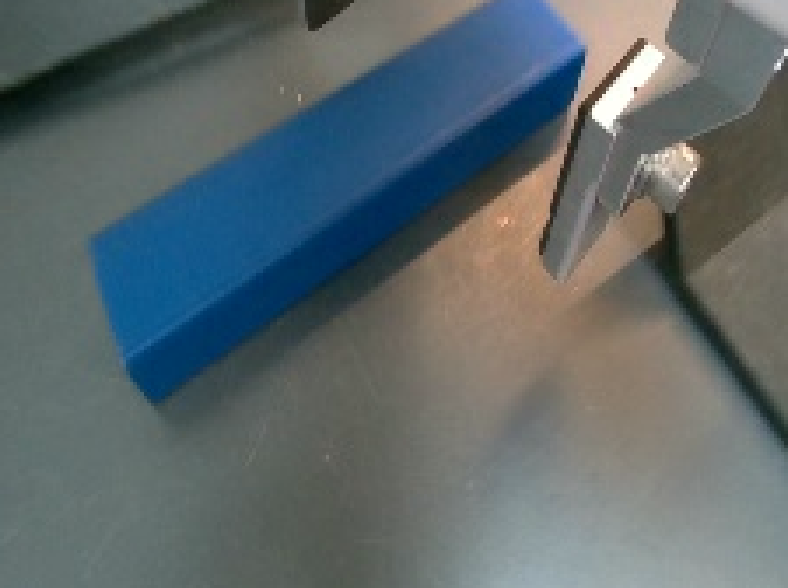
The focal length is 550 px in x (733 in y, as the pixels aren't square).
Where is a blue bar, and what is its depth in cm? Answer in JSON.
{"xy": [194, 274], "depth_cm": 13.5}
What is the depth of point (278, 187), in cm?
14.7
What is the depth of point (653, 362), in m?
0.149
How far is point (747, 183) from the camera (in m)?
0.159
